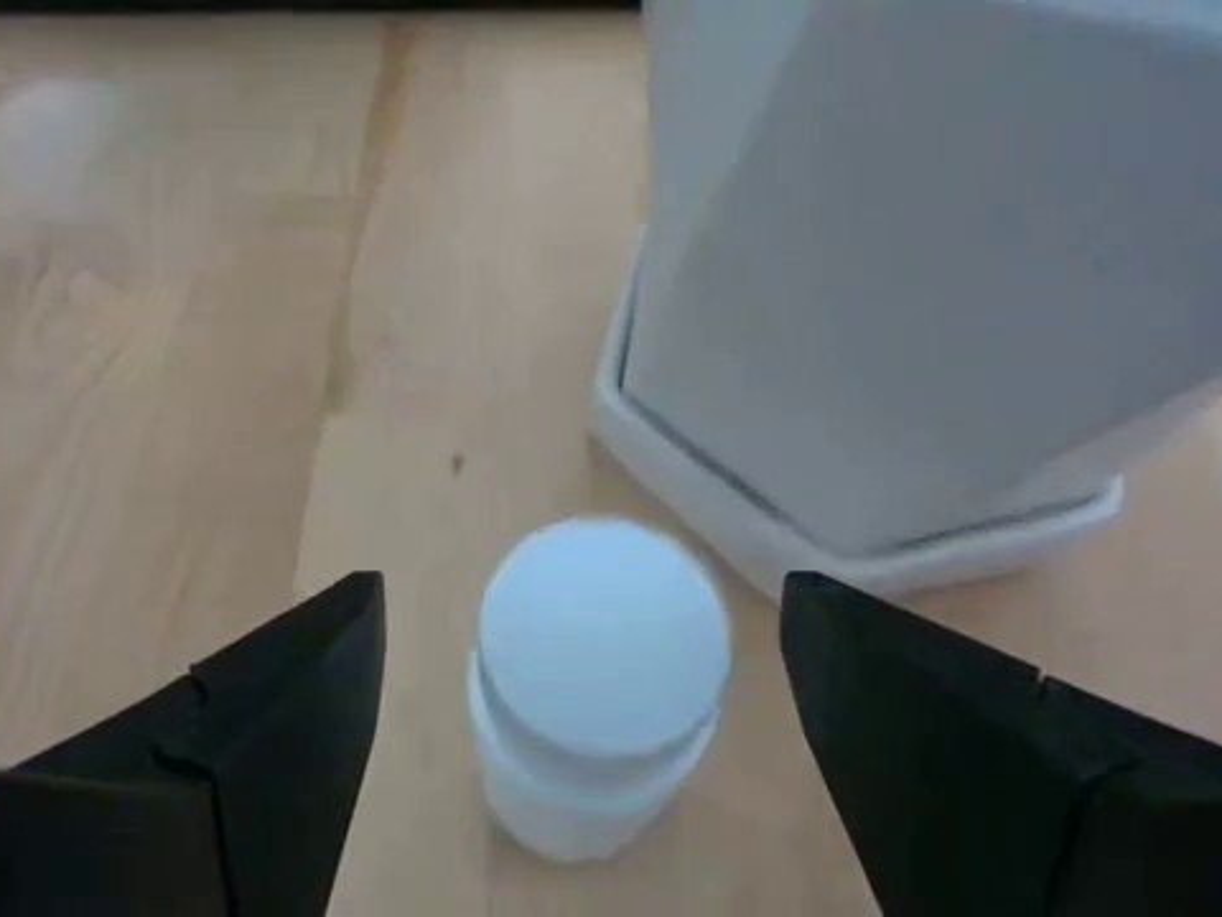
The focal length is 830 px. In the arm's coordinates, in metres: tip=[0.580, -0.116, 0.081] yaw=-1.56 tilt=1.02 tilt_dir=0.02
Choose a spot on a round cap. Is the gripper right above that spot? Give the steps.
Round cap: at (602, 615)
Where the gripper would land: (577, 627)
Gap right in the image ~ 0.004 m
Gap up in the image ~ 0.002 m
Image right, in the arm's axes = (cos(yaw), sin(yaw)) = (cos(-1.56), sin(-1.56)) = (0.011, -1.000)
Image up, in the arm's axes = (-sin(yaw), cos(yaw)) = (1.000, 0.011)
Move = gap right * image right + gap up * image up = 0.004 * (0.011, -1.000) + 0.002 * (1.000, 0.011) = (0.002, -0.004) m
Goal = tip + move = (0.580, -0.116) + (0.002, -0.004) = (0.582, -0.120) m
Length of the move = sqrt(0.002**2 + (-0.004)**2) = 0.004 m
Lined up (within 0.02 m)? 0.004 < 0.02, so yes
